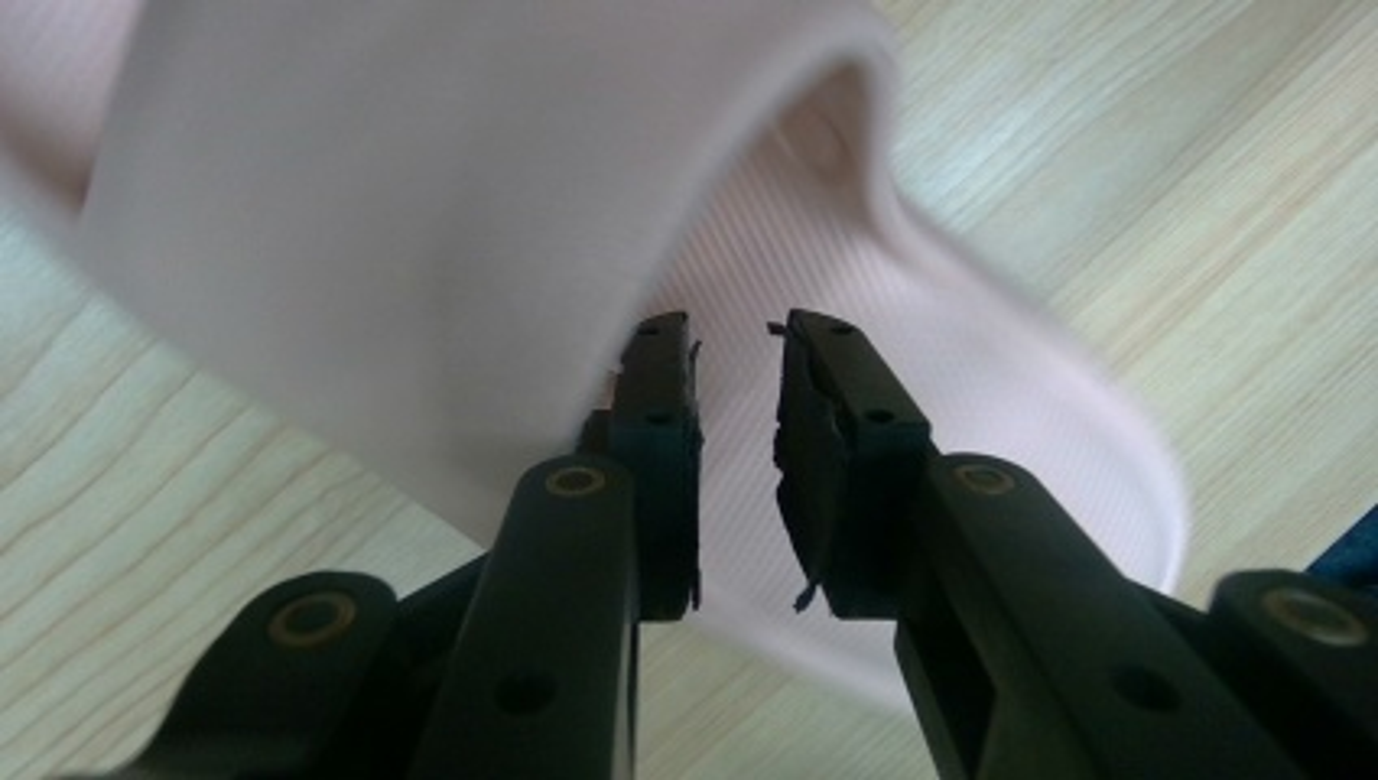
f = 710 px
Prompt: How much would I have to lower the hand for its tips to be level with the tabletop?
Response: 4.4 centimetres

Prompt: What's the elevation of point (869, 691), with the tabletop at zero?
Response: 0.0 centimetres

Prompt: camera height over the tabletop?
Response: 14.9 centimetres

